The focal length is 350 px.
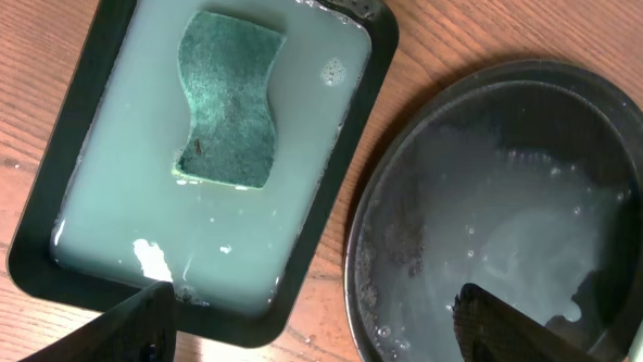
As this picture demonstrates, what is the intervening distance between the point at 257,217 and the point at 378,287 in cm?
12.8

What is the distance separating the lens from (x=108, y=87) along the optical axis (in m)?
0.24

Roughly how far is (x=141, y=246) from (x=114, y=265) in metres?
0.02

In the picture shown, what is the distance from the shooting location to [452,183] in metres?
0.32

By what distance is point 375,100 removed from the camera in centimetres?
27.0

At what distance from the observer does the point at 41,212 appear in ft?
0.75

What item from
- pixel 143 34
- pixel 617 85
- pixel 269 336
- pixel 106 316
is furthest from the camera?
pixel 617 85

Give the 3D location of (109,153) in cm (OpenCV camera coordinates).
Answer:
(-15.3, -2.0, 25.1)

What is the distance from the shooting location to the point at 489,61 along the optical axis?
320 mm

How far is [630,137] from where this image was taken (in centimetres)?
35.8

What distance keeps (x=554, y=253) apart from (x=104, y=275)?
416mm

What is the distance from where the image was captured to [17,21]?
230 mm

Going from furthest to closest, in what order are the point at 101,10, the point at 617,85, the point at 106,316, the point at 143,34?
1. the point at 617,85
2. the point at 143,34
3. the point at 101,10
4. the point at 106,316

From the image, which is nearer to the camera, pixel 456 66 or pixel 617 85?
pixel 456 66

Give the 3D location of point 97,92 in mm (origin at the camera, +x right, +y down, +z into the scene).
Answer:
(-154, -61, 238)

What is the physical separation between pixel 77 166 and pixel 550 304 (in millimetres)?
455

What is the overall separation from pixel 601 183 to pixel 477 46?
7.87 inches

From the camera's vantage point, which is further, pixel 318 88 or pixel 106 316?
pixel 318 88

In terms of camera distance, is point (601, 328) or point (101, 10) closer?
point (101, 10)

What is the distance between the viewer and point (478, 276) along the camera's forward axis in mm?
346

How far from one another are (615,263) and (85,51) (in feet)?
1.72

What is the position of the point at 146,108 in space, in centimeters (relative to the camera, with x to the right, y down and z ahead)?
(-12.7, -5.3, 25.2)

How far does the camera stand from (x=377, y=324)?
32.6 cm
